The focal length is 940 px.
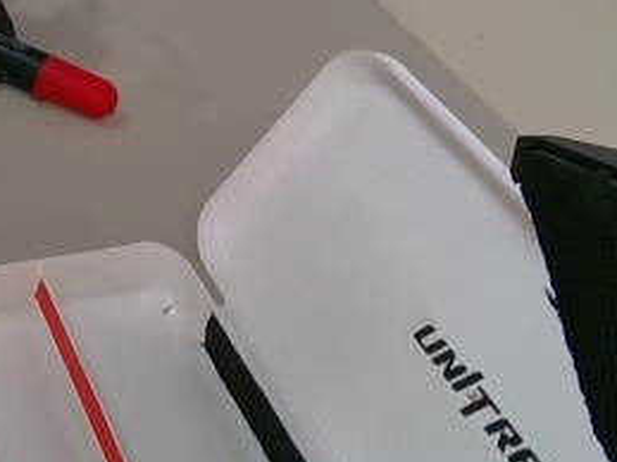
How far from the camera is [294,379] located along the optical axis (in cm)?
29.2

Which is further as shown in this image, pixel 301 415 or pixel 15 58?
pixel 15 58

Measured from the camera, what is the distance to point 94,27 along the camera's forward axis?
0.446 m

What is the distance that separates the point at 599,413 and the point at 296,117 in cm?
21.8

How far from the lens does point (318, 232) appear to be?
294mm

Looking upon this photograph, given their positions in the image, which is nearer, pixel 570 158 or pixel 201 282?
pixel 570 158

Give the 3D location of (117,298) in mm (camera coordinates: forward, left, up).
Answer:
(306, 61, -22)

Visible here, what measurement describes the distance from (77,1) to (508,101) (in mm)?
226

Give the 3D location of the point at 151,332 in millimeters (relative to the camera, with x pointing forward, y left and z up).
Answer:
(301, 50, -32)

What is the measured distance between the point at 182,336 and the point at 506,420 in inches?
3.99

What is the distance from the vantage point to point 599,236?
9.4 cm

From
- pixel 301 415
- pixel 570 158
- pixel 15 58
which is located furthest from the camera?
pixel 15 58

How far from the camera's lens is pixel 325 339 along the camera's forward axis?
28.8 centimetres

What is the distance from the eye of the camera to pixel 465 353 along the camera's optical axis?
26.1cm

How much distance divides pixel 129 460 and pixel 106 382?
0.087 ft

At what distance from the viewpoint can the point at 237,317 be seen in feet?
1.006

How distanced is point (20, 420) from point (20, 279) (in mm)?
50

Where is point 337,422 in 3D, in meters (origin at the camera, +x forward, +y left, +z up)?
(0.282, -0.007, -0.053)

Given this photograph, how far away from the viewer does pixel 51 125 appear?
1.235 feet

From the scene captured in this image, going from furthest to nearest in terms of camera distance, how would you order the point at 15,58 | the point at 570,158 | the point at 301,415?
1. the point at 15,58
2. the point at 301,415
3. the point at 570,158

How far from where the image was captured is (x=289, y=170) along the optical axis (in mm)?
304

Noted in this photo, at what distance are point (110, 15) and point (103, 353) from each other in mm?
225

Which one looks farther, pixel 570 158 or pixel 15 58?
pixel 15 58
